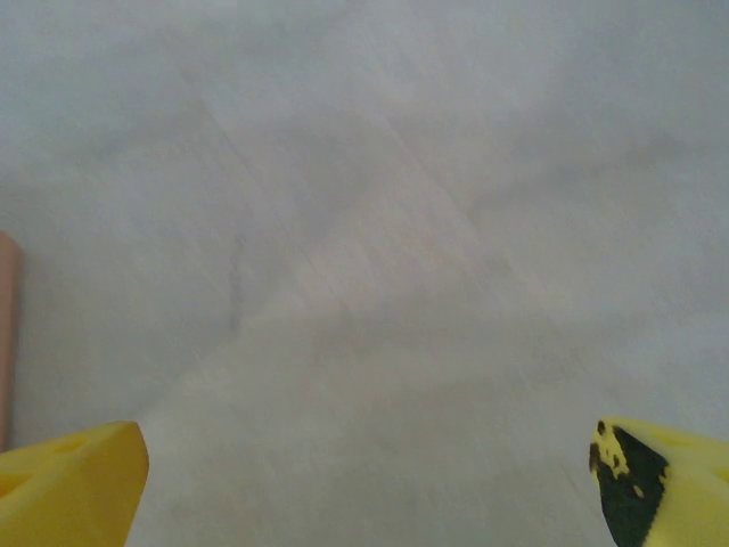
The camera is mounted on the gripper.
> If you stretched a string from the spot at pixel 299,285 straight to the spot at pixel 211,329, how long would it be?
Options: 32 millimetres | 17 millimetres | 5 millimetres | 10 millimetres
32 millimetres
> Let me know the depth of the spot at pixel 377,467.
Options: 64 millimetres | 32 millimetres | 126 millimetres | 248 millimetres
126 millimetres
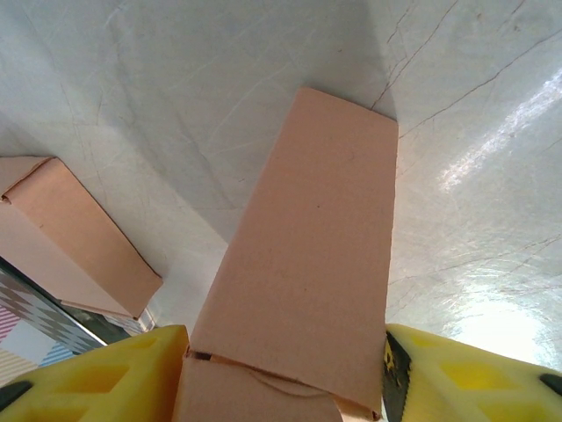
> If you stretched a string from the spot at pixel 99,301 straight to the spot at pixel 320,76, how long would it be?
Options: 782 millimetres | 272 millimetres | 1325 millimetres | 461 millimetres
272 millimetres
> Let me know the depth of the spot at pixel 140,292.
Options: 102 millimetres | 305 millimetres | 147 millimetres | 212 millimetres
305 millimetres
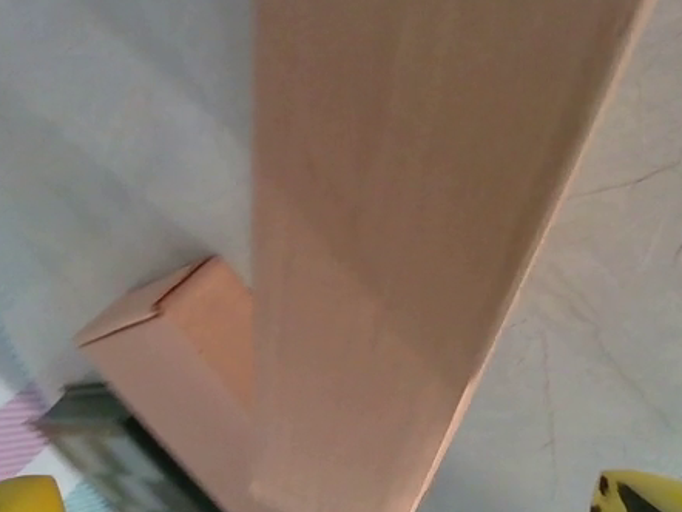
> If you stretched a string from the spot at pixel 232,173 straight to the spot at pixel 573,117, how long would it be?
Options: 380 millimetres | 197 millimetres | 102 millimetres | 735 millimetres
197 millimetres
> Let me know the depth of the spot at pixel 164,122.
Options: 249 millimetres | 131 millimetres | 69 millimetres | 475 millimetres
249 millimetres
